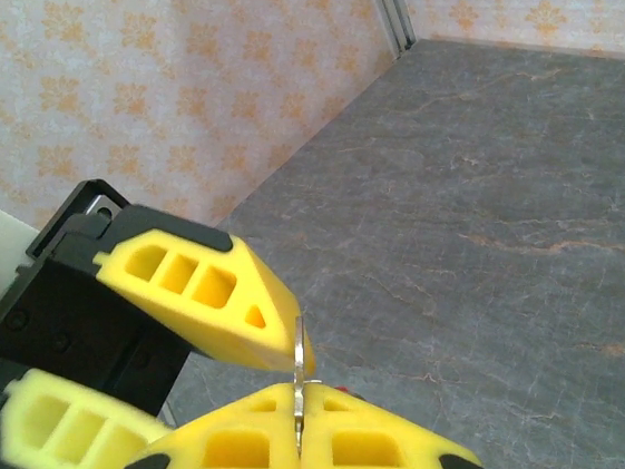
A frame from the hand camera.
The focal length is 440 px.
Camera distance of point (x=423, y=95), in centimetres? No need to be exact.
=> Maybe 69 cm.
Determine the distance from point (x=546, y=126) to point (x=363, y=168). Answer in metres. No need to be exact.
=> They're about 0.24 m apart.
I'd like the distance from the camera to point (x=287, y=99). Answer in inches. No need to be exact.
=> Point (x=287, y=99) sits about 31 in away.
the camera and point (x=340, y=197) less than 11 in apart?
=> no
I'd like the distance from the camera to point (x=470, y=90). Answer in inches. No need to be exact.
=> Looks like 26 in.
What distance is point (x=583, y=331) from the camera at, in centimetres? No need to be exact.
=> I'd estimate 38 cm.
